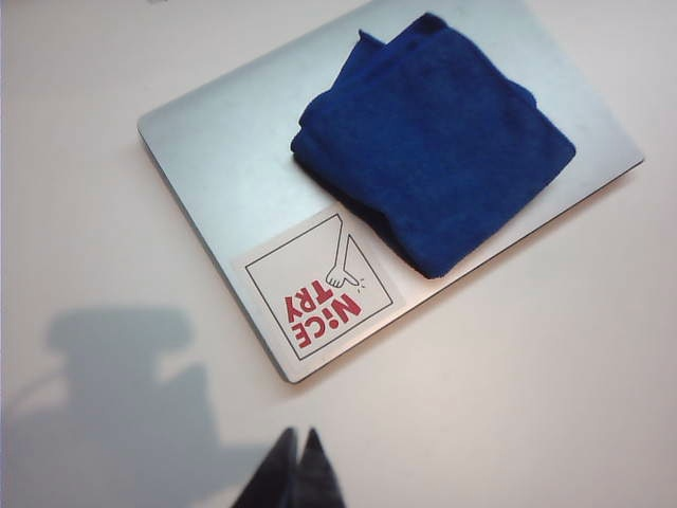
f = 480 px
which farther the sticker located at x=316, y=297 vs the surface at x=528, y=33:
surface at x=528, y=33
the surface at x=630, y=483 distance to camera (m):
0.337
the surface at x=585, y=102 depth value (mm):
392
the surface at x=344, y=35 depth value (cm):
39.1
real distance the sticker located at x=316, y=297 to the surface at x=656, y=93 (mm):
348
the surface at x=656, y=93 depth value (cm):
42.1
